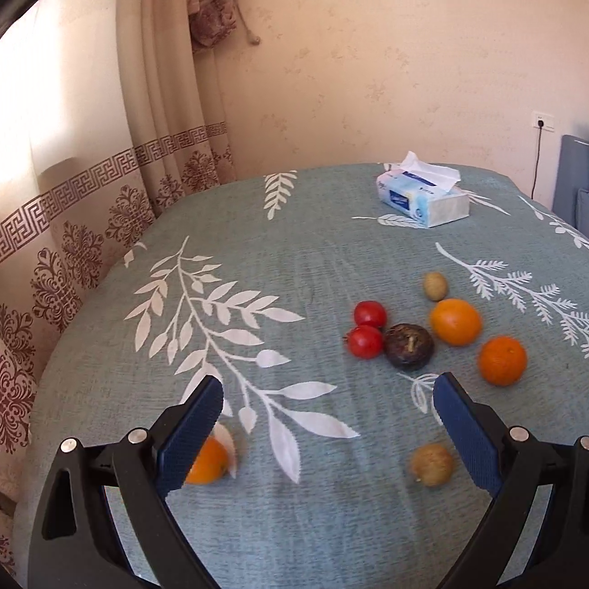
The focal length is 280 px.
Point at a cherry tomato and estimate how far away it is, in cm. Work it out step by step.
Location: (364, 340)
Edge pixels: (348, 349), (381, 335)
Size in pixels = √((381 - 348)² + (349 - 335)²) = 36 px
Actual size ≈ 2.7 cm
Depth = focal length · actual size / size in pixels = 280 · 2.7 / 36 = 21.0 cm
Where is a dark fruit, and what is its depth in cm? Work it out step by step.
Location: (407, 342)
Edge pixels: (383, 347), (434, 347)
Size in pixels = 434 - 383 = 51 px
Actual size ≈ 3.9 cm
Depth = focal length · actual size / size in pixels = 280 · 3.9 / 51 = 21.4 cm
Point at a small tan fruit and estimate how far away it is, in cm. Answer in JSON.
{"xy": [432, 463], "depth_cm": 13.0}
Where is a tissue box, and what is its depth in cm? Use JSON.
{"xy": [432, 205], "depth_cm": 33.9}
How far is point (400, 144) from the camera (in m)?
1.019
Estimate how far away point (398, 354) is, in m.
0.197
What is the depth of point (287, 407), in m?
0.189
